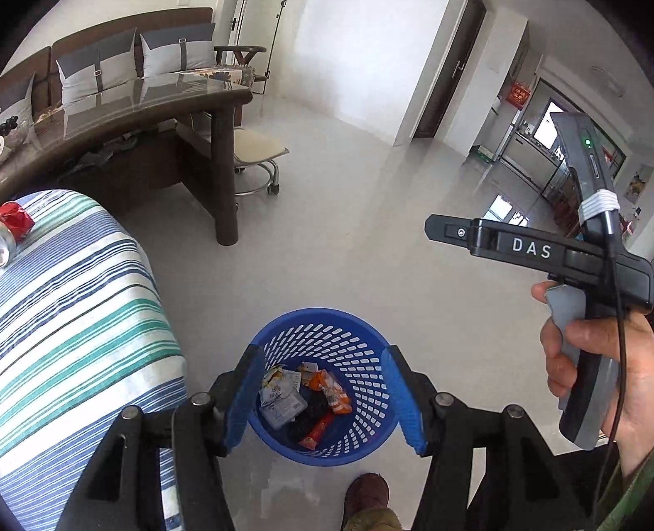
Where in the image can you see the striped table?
[77, 326]

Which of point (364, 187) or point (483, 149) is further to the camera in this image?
point (483, 149)

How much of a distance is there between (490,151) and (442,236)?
13.274 feet

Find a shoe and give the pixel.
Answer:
(366, 498)

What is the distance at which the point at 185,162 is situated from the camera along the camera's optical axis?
72.3 centimetres

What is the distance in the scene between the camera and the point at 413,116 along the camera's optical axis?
181.7 centimetres

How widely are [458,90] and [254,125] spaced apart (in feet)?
7.828

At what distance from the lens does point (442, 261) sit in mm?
1042

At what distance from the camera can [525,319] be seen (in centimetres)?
96.1

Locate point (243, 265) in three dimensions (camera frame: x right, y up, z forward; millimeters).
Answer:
(-257, 1, 755)

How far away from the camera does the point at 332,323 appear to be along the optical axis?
0.440 m

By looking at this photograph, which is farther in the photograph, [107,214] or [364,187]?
[364,187]

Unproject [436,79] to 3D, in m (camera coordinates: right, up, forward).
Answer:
(0.933, 1.606, 1.593)

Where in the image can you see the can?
(9,227)

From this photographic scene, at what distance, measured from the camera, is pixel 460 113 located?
2326 millimetres

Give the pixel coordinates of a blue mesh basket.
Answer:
[370, 370]

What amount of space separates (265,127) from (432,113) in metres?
1.879

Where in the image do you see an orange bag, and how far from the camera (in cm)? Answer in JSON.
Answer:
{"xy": [331, 388], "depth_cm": 50.0}

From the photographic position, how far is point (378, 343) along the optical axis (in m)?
0.416

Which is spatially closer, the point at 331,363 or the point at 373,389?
the point at 373,389

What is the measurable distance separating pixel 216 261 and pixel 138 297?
0.632 m

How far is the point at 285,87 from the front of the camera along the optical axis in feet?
7.268
